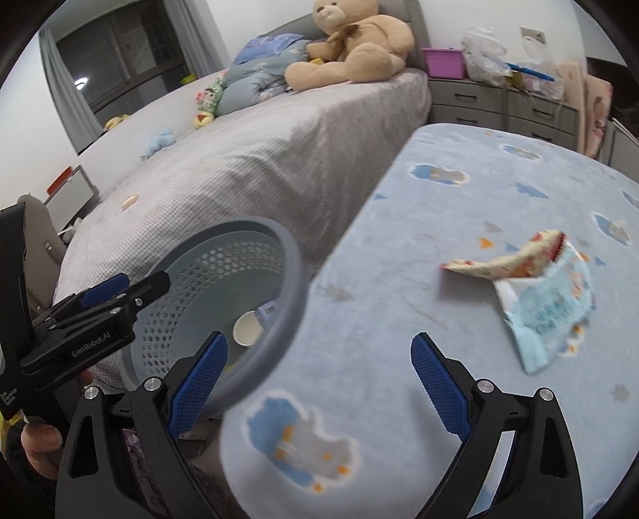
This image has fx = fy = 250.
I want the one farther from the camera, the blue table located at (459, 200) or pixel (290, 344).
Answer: The blue table located at (459, 200)
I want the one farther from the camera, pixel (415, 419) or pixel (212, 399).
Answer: Pixel (212, 399)
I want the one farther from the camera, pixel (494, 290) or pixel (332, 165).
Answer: Pixel (332, 165)
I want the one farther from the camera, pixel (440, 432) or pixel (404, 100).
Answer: Pixel (404, 100)
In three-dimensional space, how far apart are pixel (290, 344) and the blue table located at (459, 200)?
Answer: About 9.7 in
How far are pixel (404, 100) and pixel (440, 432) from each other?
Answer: About 44.6 in
